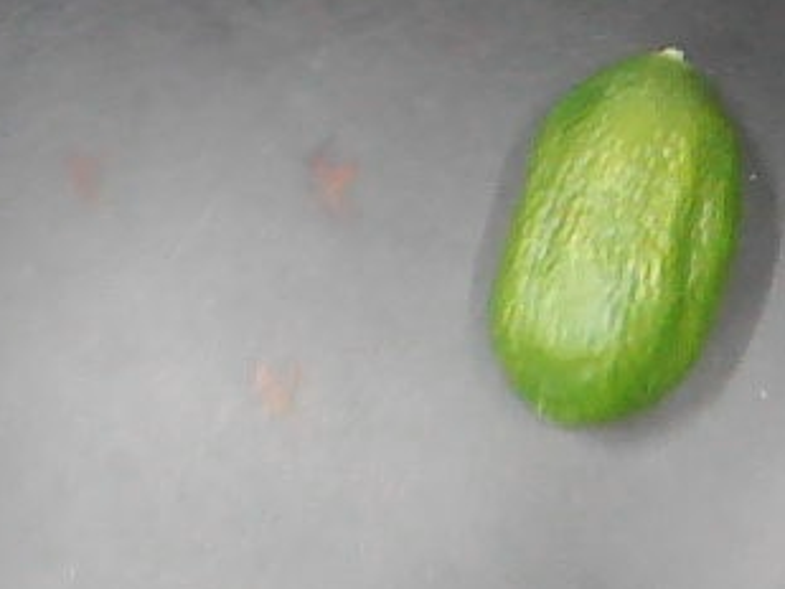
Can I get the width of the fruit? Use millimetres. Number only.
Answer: 45
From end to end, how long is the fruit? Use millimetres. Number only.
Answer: 79
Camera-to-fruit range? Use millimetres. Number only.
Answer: 239
